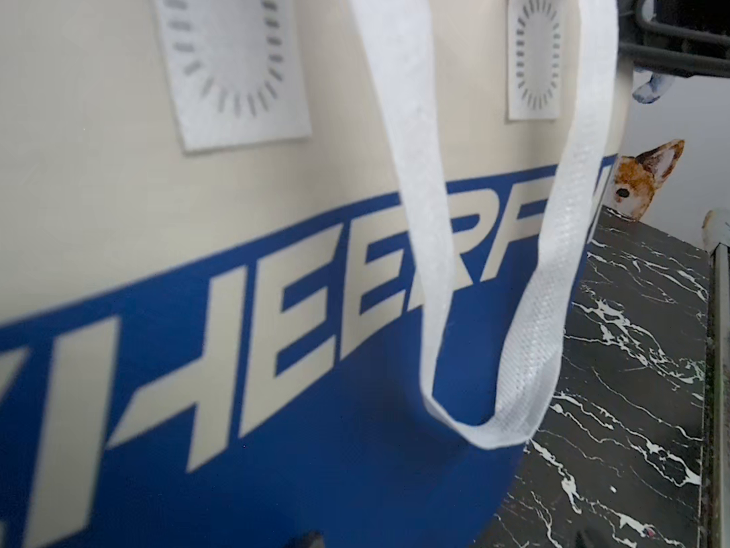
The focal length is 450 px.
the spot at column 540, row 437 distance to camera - 0.272 m
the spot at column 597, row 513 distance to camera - 0.235 m
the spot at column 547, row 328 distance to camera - 0.126 m
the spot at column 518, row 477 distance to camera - 0.248 m
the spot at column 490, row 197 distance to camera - 0.108 m
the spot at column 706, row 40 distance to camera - 0.120 m
